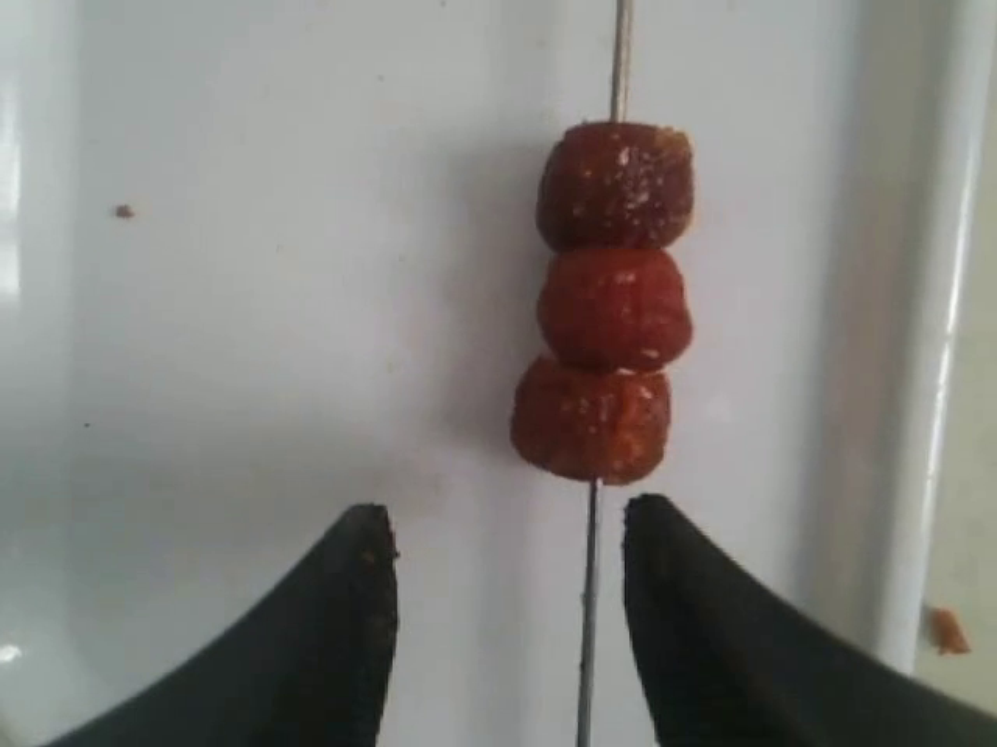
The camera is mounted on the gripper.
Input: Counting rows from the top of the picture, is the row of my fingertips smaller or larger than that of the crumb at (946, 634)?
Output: smaller
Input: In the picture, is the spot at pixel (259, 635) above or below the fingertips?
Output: below
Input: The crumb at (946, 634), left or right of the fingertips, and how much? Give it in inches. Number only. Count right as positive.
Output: 3
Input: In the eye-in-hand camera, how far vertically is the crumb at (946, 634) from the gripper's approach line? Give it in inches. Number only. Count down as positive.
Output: 1
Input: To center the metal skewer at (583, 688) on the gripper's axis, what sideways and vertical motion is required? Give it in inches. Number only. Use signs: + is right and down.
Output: 1, 2
